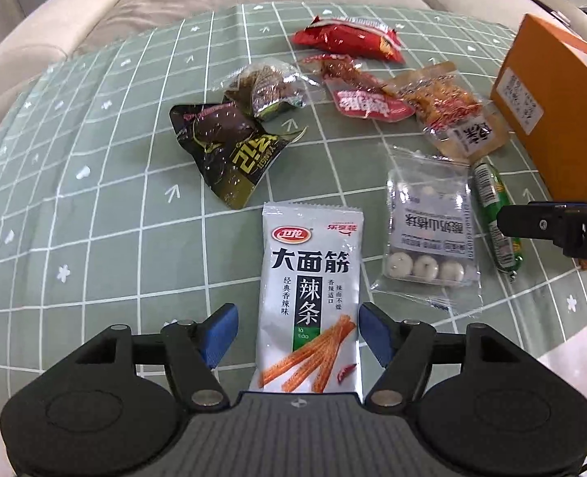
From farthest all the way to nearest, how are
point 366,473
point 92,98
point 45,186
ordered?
point 92,98, point 45,186, point 366,473

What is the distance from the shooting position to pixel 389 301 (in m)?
0.171

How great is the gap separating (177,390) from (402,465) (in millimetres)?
53

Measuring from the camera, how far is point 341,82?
0.781 feet

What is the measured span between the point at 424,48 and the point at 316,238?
30.8 centimetres

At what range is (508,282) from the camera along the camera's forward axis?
171 mm

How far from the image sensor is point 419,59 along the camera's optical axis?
0.290 meters

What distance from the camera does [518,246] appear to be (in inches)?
6.39

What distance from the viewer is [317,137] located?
9.00 inches

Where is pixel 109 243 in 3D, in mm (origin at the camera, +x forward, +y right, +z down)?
(192, -133, 4)

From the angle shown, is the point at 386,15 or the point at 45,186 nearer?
the point at 45,186

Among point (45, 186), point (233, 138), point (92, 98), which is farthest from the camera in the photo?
point (92, 98)

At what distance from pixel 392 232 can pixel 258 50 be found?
0.261m

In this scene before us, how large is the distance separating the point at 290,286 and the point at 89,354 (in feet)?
0.365

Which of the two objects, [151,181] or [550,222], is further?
[151,181]

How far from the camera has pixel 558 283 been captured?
167 mm

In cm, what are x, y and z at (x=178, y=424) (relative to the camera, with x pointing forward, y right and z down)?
(5.1, -2.4, 3.8)

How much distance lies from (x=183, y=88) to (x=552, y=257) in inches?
14.54

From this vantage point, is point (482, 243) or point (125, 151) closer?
point (482, 243)

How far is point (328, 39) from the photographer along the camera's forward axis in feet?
0.909

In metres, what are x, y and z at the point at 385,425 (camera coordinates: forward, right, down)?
(0.051, 0.018, 0.038)

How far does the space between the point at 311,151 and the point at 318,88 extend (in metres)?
0.083

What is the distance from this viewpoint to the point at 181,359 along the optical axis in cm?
7.6
